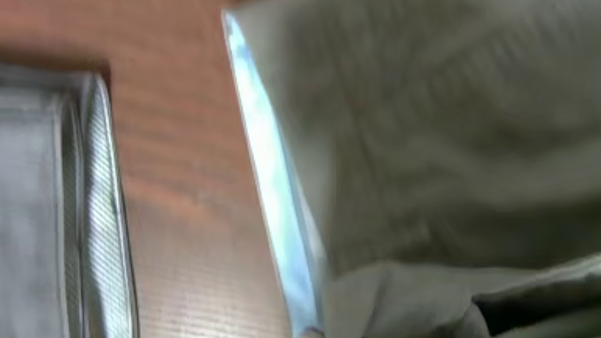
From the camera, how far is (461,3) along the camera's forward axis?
0.831ft

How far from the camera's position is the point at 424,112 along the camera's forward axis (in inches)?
9.90

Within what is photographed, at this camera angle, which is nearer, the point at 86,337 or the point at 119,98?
the point at 86,337

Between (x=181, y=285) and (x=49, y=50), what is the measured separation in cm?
12.9

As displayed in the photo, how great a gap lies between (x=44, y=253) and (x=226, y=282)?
8.2 centimetres

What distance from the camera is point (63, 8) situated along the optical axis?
25.3 cm

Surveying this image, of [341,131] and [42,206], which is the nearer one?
[42,206]

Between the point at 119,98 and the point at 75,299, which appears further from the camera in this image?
the point at 119,98

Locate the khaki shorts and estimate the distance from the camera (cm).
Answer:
(539, 112), 25.0 cm

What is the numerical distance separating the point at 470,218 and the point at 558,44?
4.03 inches

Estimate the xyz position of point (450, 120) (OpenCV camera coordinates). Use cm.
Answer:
(7.6, -2.4, 25.1)

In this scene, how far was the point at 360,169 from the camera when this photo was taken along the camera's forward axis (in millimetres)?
248

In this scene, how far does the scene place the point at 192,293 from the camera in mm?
254

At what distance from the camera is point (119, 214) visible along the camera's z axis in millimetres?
250

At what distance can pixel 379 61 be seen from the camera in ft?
0.828

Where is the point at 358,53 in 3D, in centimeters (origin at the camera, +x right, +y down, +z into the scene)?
(3.0, -5.7, 25.2)

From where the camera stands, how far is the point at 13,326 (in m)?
0.215

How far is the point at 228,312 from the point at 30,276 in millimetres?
89
